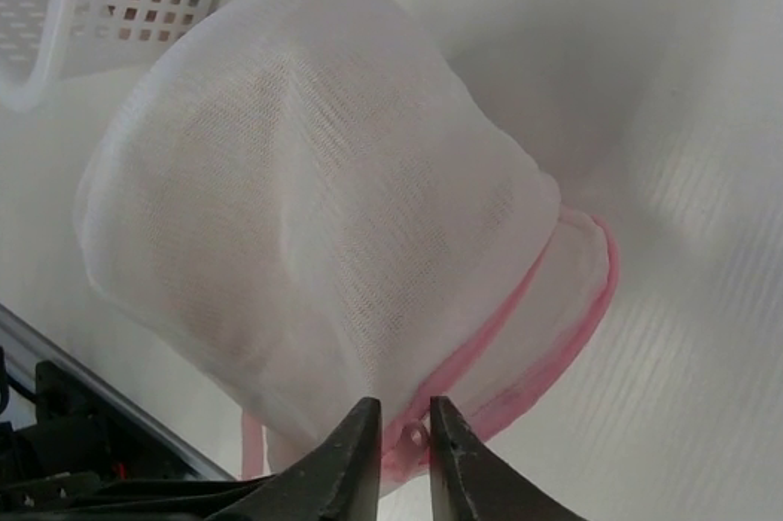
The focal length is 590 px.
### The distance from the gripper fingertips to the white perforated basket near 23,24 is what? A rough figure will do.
325 mm

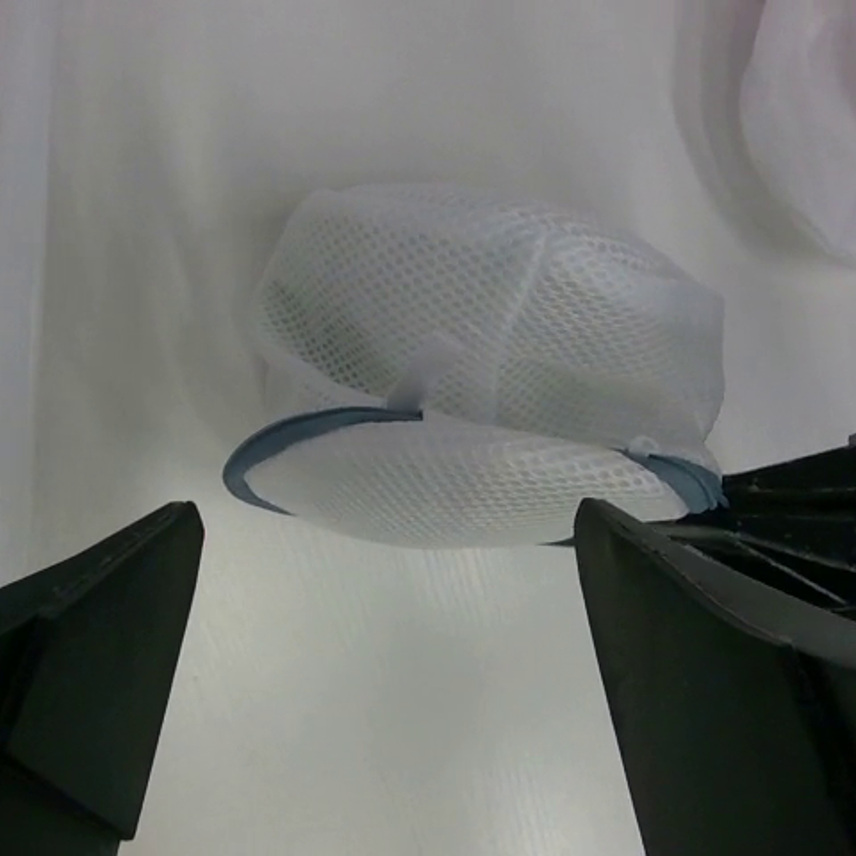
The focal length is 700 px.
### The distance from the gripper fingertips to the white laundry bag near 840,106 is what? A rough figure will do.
383 mm

